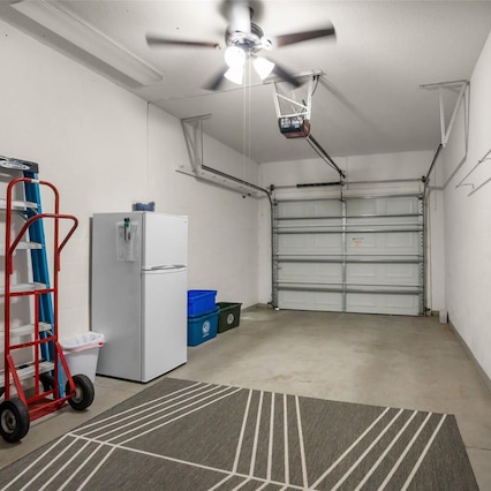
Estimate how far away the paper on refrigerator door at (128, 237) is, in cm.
300.4
